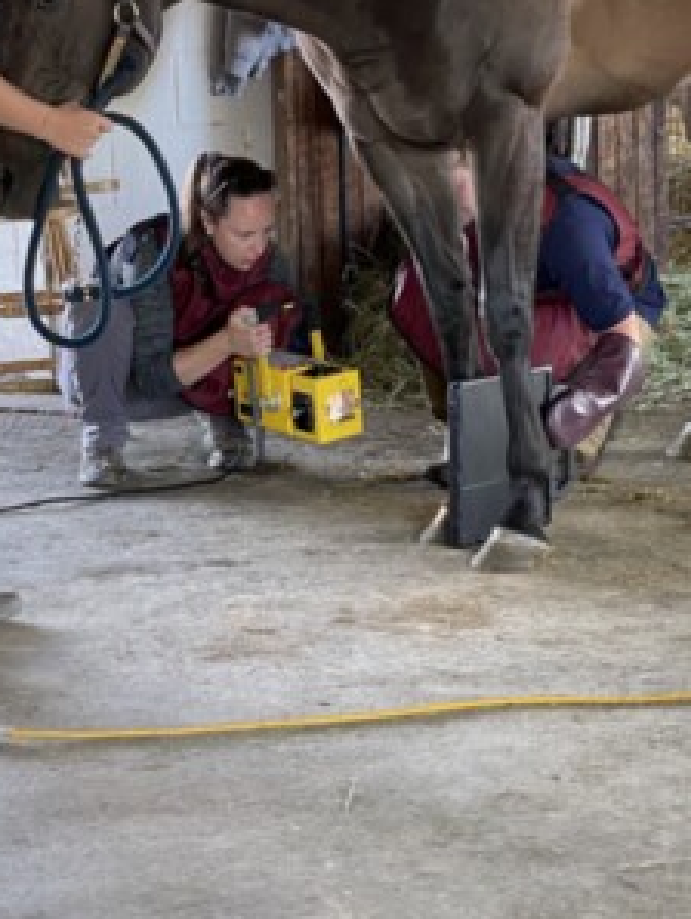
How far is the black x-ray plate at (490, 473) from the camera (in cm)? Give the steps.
Edge pixels: (483, 375), (473, 549)
Real size ≈ 33.4 cm
Apparent size = √((483 − 473)² + (549 − 375)²) = 174 px
Focal length ≈ 2310 px
Distance from the camera = focal length × real size / apparent size = 2310 × 33.4 / 174 = 443.4 cm
